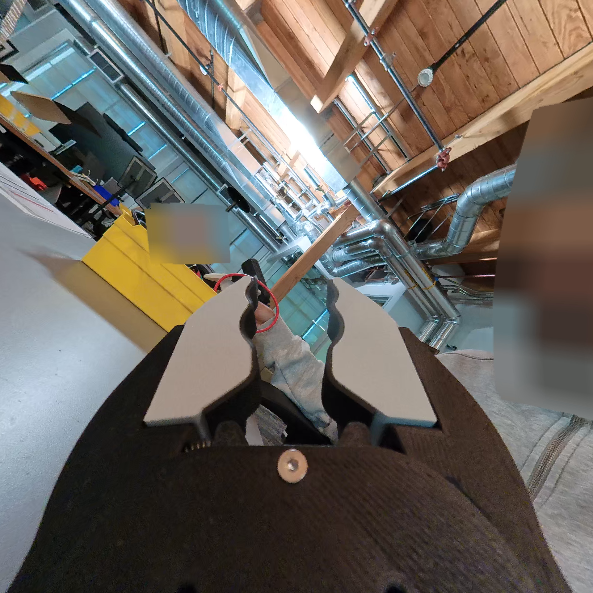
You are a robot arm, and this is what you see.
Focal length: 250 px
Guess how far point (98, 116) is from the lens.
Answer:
495 centimetres
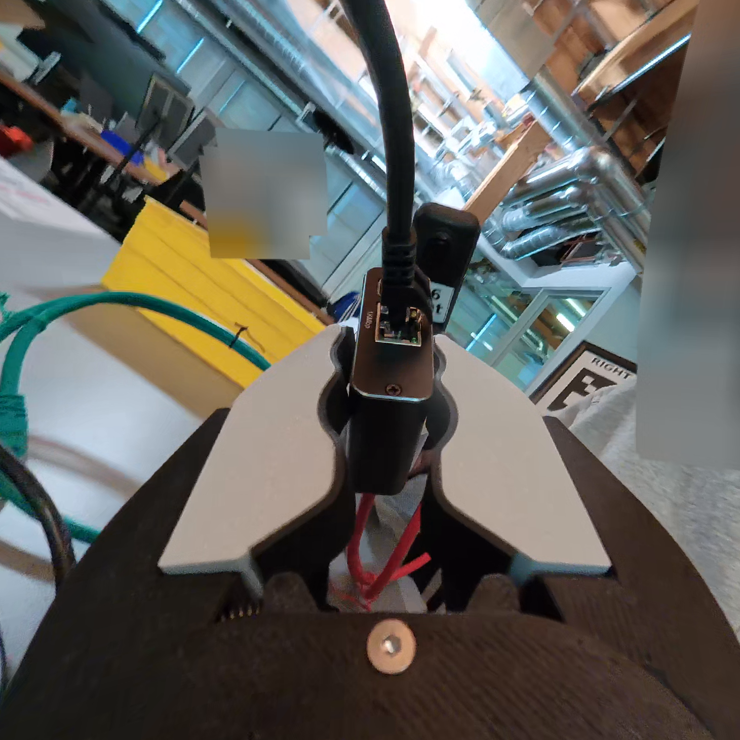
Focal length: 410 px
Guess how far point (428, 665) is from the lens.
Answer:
5 centimetres
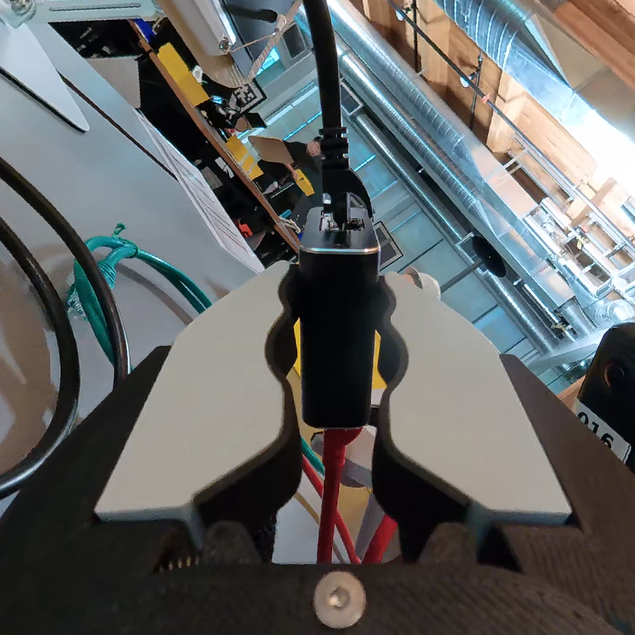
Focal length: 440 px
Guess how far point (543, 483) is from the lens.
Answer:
7 centimetres
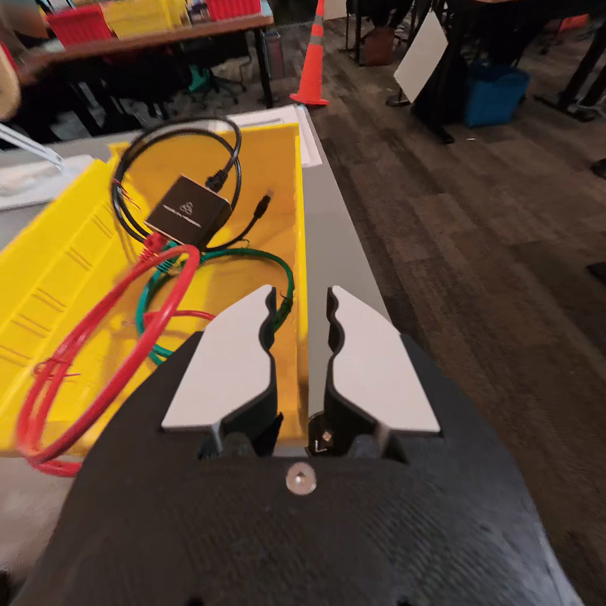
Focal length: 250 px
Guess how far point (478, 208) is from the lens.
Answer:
142 centimetres
